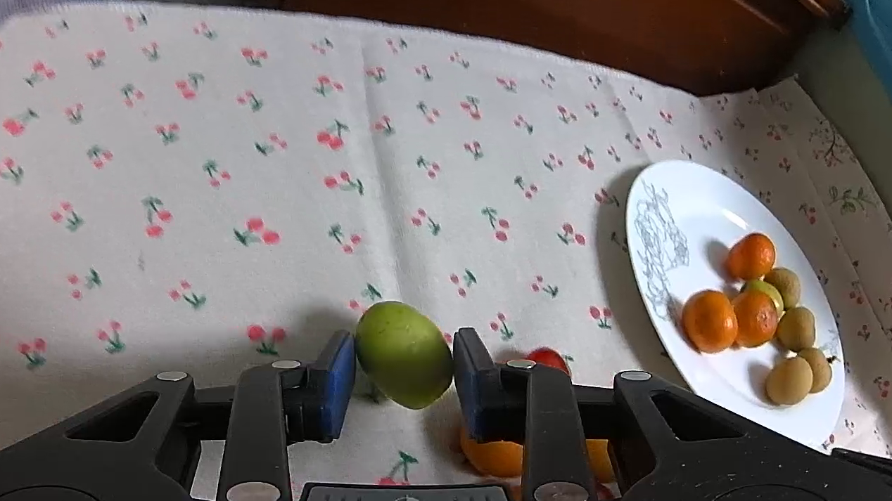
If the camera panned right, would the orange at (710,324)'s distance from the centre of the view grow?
no

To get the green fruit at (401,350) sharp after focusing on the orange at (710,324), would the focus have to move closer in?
yes

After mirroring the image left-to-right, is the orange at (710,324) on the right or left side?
left

